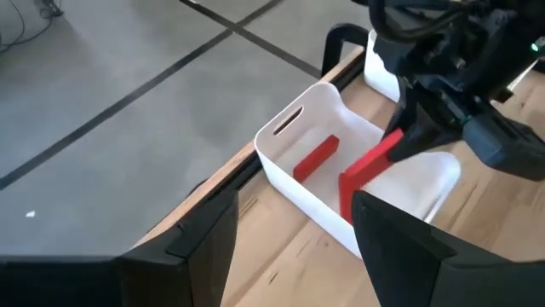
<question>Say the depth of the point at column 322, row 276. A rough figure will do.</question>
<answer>Estimated at 12 inches.</answer>
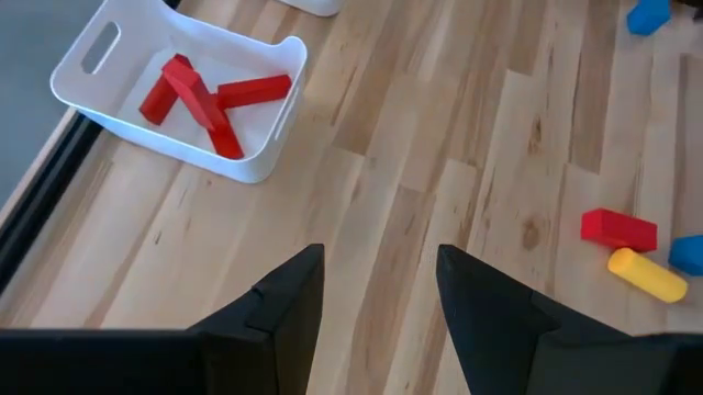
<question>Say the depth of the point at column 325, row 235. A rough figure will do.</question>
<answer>Estimated at 14 inches.</answer>
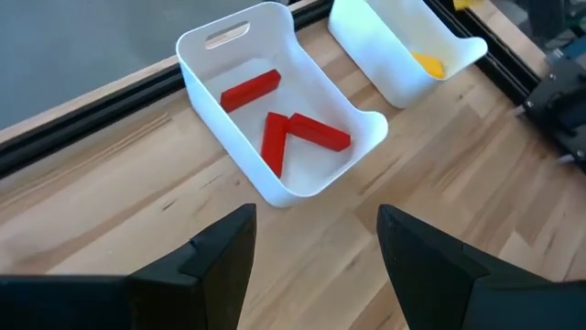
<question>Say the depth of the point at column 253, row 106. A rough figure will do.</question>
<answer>Estimated at 14 inches.</answer>
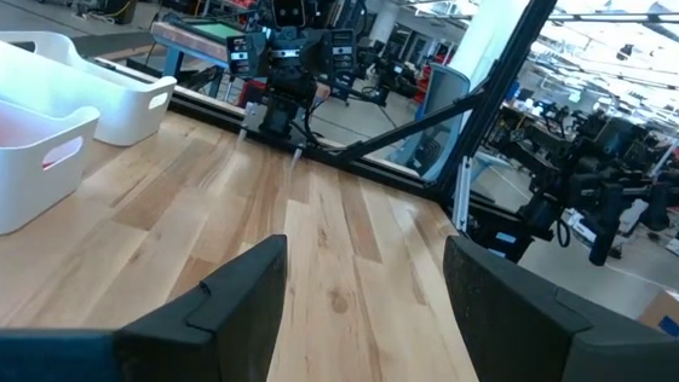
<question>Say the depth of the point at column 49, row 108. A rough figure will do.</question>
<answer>Estimated at 19 inches.</answer>
